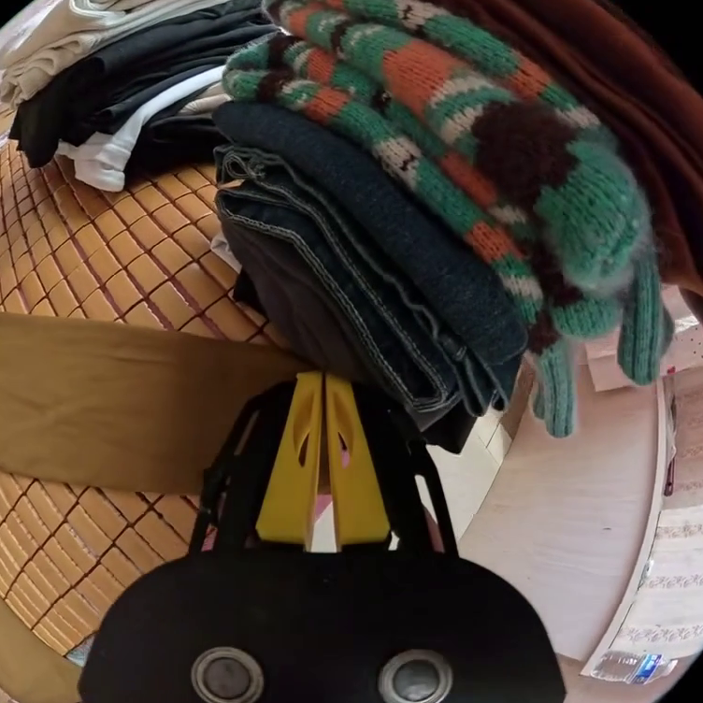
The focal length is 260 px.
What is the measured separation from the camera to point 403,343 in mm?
106

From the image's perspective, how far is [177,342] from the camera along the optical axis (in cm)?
14.9

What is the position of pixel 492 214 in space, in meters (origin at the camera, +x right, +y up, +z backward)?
(0.050, 0.048, -0.079)

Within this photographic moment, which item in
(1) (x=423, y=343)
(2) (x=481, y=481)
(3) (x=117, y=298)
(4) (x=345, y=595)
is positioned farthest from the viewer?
(2) (x=481, y=481)

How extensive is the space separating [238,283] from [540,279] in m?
0.167

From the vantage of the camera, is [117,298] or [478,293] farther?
[117,298]

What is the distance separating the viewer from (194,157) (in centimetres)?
19.1

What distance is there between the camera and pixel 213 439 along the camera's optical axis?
14.3 cm

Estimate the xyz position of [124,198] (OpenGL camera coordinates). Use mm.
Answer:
(-199, 146, -159)

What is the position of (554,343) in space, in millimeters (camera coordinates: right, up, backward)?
(85, 5, -91)

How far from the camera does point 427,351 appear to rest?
105 millimetres

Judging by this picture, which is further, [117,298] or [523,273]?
[117,298]

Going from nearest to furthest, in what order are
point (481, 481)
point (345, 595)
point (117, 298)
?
point (345, 595), point (117, 298), point (481, 481)

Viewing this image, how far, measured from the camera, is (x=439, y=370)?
0.342 feet

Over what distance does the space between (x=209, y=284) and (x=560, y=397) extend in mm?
225

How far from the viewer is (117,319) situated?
5.38 inches

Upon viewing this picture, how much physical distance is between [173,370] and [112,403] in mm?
48

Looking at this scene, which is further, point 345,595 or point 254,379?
point 254,379

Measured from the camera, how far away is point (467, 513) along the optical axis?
94.5 centimetres

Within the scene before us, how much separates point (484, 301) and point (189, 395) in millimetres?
165

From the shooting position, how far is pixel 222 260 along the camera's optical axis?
0.585 feet

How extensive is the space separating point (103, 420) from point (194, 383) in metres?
0.069
